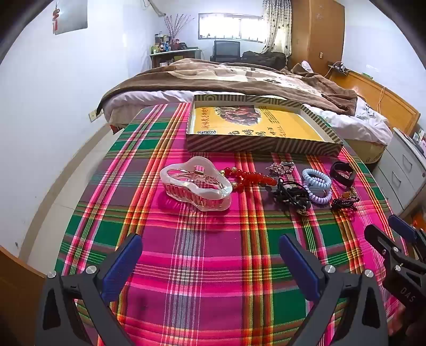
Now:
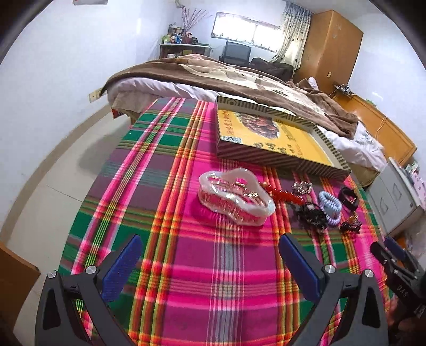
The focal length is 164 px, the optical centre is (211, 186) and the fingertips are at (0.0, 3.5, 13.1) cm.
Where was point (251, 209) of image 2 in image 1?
[202, 193]
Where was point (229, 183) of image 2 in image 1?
[189, 172]
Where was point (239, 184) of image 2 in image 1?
[198, 172]
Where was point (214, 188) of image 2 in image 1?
[171, 178]
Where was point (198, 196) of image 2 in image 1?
[165, 189]
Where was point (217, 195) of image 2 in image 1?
[174, 185]
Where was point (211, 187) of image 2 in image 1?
[168, 178]
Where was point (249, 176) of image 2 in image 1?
[205, 163]
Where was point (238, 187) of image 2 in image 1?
[198, 175]
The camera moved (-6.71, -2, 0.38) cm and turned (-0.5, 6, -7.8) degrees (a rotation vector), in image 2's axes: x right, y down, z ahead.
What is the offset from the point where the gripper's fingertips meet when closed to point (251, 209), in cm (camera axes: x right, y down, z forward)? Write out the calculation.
Match in image 1: (202, 193)
Lens distortion: small
Without the rotation = (202, 193) rotated by (0.5, -6, 7.8) degrees = (184, 189)
Disparity in x = 184 - 251 = -67 px
Pixels from centre = 184 - 211 = -27 px
Depth = (focal length * move right - pixels from centre * move ahead) / disparity = (164 * (-6.71) - (-27) * 0.38) / (-67) = (-1100.44 - (-10.26)) / (-67) = -1090.18 / (-67) = 16.3 cm
Right of the camera ≈ 4.1 cm
Down from the camera ≈ 2.4 cm
From the fingertips = (right, down, depth) - fingertips = (4.1, 2.4, 16.3) - (0.0, 3.5, 13.1) = (4.1, -1.1, 3.2) cm
Between the fingers? no
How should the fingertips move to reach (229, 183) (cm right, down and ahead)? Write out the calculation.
Match in image 1: (189, 172)
Lens distortion: small
Without the rotation = (189, 172) rotated by (0.5, -6, 7.8) degrees = (173, 166)
Disparity in x = 173 - 229 = -56 px
Pixels from centre = 173 - 211 = -38 px
Depth = (focal length * move right - pixels from centre * move ahead) / disparity = (164 * (-6.71) - (-38) * 0.38) / (-56) = (-1100.44 - (-14.44)) / (-56) = -1086 / (-56) = 19.4 cm
Right of the camera = (x - centre x) * depth / focal length = (229 - 211) * 19.4 / 164 = 2.1 cm
Down from the camera = (y - centre y) * depth / focal length = (183 - 186) * 19.4 / 164 = -0.4 cm
From the fingertips = (right, down, depth) - fingertips = (2.1, -0.4, 19.4) - (0.0, 3.5, 13.1) = (2.1, -3.9, 6.3) cm
Between the fingers? no
